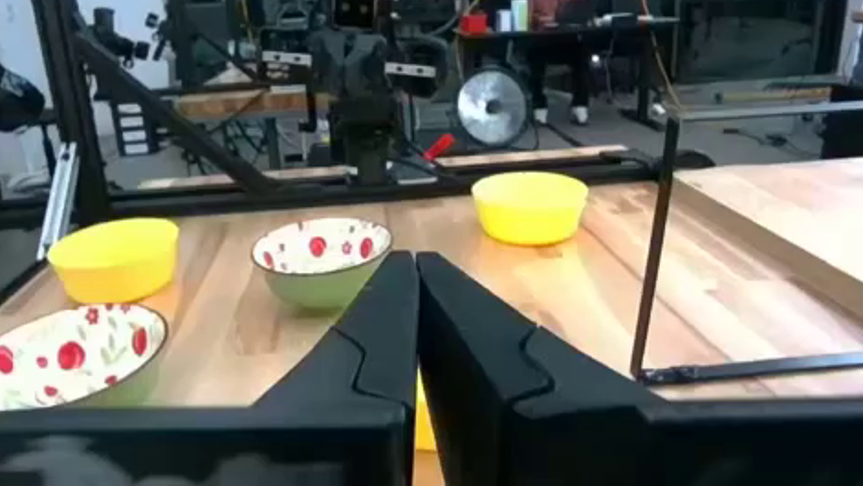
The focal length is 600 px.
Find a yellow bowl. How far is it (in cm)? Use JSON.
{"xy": [109, 248], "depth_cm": 59.8}
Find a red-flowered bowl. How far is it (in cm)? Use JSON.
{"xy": [321, 255], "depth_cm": 57.4}
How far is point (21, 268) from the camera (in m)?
0.722
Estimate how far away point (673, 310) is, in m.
0.472
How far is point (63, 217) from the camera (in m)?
0.701
